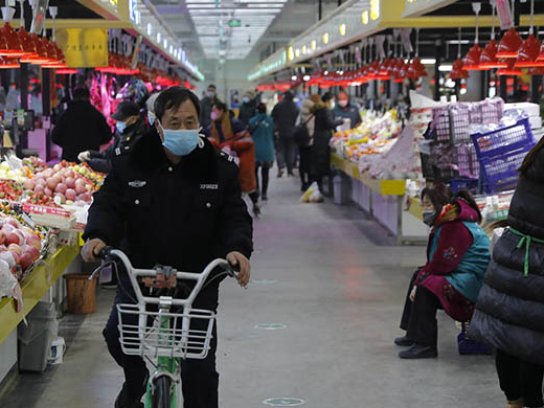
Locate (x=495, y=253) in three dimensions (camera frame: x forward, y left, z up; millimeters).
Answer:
(5237, -1075, -240)

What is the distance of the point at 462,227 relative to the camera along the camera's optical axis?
21.5ft

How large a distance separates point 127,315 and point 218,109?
435 inches

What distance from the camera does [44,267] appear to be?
604 centimetres

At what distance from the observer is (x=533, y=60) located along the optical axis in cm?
902

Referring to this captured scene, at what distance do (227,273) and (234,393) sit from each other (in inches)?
93.9

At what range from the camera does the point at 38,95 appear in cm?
2154

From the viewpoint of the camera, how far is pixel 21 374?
6149 millimetres

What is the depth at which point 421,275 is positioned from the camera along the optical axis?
674 cm

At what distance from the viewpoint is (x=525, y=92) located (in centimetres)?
2375

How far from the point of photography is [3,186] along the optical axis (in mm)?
8093

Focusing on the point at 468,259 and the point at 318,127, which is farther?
the point at 318,127

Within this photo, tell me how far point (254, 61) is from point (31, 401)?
5827 centimetres

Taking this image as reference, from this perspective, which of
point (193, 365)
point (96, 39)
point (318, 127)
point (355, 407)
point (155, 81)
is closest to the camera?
point (193, 365)

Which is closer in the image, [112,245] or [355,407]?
[112,245]

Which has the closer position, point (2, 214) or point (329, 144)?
point (2, 214)

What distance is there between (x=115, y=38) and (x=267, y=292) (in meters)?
7.75

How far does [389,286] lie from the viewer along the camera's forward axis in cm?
942

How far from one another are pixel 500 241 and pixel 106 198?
213 cm

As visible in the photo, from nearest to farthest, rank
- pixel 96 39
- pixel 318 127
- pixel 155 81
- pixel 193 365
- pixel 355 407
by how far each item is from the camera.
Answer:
pixel 193 365 → pixel 355 407 → pixel 96 39 → pixel 318 127 → pixel 155 81

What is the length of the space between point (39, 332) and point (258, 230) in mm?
7470

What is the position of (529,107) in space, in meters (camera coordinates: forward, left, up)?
(8.72, -2.06, 0.78)

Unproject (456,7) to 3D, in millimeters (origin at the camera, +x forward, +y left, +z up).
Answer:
(11906, -2025, 2159)
